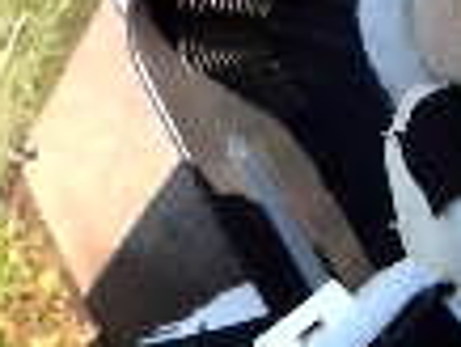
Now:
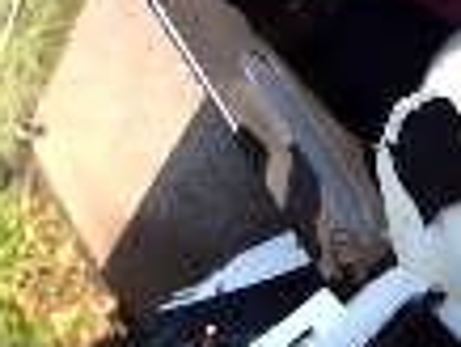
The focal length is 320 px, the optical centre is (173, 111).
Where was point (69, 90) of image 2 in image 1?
[63, 118]
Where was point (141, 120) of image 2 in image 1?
[133, 154]
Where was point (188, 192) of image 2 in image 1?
[173, 228]
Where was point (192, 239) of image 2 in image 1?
[175, 274]
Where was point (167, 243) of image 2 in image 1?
[150, 277]
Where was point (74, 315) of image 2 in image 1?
[53, 342]
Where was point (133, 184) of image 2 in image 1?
[120, 216]
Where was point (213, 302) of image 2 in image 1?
[194, 340]
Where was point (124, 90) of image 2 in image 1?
[118, 123]
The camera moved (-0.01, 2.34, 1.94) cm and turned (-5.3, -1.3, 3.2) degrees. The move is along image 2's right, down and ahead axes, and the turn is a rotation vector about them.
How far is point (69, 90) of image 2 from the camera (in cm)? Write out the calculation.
Same point in image 1: (63, 118)
Lens distortion: small
Without the rotation = (63, 118) rotated by (5.3, 1.3, -3.2) degrees = (71, 94)
Shift in y = 94 - 90 = 4 px, too small to triangulate
Depth: about 145.5 cm
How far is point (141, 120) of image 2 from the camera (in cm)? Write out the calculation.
Same point in image 1: (133, 154)
Lens distortion: small
Without the rotation = (133, 154) rotated by (5.3, 1.3, -3.2) degrees = (142, 126)
Shift in y = 126 - 120 = 6 px, too small to triangulate
Depth: about 116.8 cm
